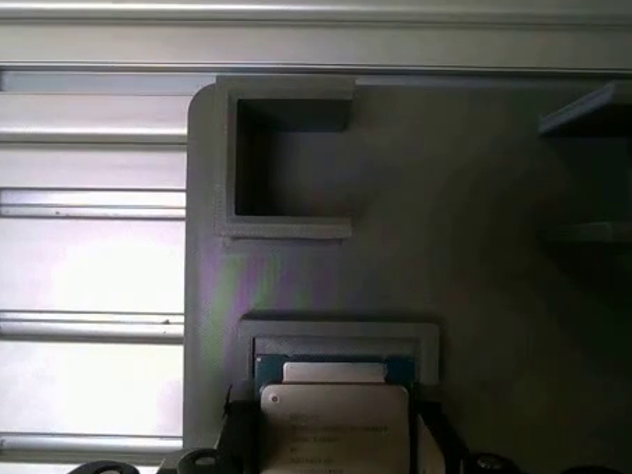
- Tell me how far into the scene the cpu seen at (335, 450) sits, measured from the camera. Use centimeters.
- Around 15.3 cm.
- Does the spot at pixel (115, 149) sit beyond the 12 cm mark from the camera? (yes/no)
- Yes.
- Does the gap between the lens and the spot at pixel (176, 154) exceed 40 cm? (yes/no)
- No.
